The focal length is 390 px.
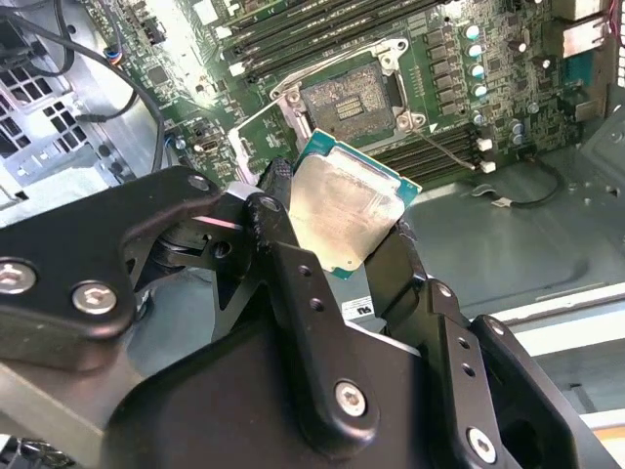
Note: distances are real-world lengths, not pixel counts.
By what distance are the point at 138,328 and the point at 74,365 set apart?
1.001ft

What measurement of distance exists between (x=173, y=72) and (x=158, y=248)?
0.224 metres

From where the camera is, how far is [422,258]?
274 millimetres

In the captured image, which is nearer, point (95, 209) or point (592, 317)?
point (95, 209)

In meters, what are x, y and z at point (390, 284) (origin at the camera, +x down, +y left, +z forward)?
(0.018, -0.028, 0.134)

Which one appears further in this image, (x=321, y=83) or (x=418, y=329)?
(x=321, y=83)

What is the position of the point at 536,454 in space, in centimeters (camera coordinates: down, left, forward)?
(4.9, -5.0, 8.4)

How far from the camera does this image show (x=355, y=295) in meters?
0.267

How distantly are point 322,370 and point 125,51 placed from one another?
0.287 meters

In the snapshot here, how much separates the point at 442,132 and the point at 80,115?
0.934 feet

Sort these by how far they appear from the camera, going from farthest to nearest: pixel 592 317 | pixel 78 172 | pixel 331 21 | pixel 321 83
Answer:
1. pixel 321 83
2. pixel 331 21
3. pixel 78 172
4. pixel 592 317

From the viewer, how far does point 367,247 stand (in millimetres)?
151

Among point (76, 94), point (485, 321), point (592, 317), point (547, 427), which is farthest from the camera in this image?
point (76, 94)

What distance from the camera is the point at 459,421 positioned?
0.069 meters

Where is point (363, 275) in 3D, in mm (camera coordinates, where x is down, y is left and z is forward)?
(30, -38, 280)

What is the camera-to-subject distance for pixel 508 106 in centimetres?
28.6

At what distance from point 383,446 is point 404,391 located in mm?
16

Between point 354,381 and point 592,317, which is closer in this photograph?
point 354,381

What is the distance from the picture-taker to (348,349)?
0.234 feet

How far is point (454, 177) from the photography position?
319mm

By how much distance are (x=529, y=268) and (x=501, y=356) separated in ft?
0.515

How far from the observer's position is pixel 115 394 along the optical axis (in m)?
0.058

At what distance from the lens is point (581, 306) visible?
198 mm
